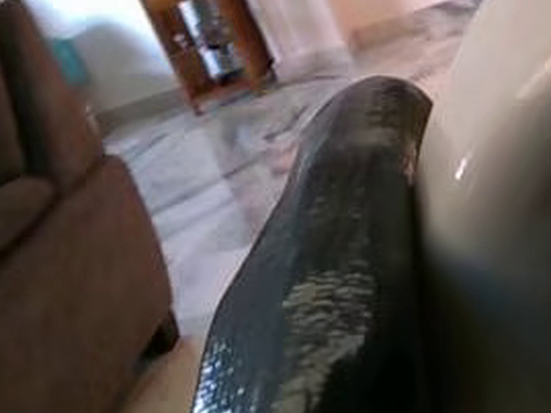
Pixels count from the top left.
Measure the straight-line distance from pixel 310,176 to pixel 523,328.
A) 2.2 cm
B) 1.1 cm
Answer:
A
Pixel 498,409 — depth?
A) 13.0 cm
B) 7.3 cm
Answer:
B
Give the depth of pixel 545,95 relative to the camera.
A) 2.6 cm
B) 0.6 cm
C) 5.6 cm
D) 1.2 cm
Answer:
C
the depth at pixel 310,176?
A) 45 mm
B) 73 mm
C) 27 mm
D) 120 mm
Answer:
B
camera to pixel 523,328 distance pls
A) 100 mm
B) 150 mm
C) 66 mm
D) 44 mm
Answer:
C
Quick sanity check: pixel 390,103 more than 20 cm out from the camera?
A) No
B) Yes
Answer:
A
